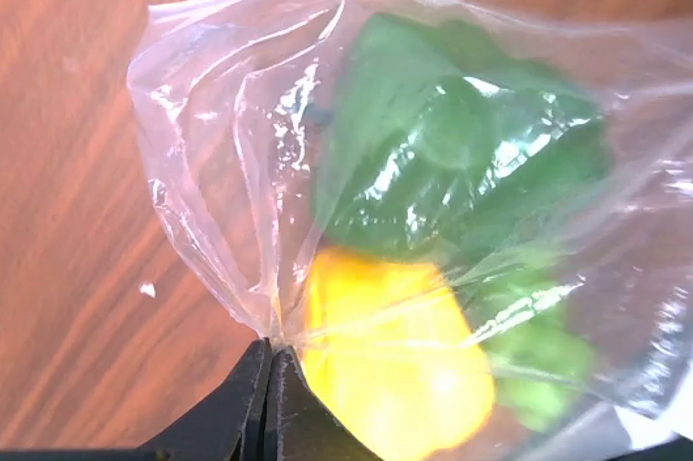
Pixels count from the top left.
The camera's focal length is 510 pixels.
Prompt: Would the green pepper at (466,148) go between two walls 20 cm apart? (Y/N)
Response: Y.

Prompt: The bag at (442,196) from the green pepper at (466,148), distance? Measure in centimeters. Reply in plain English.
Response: The estimated distance from the green pepper at (466,148) to the bag at (442,196) is 2.2 cm.

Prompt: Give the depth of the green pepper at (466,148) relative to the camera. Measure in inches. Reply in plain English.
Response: The distance between the lens and the green pepper at (466,148) is 8.2 in.

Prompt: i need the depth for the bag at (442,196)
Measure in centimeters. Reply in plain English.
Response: From the lens, the bag at (442,196) is about 21.8 cm away.

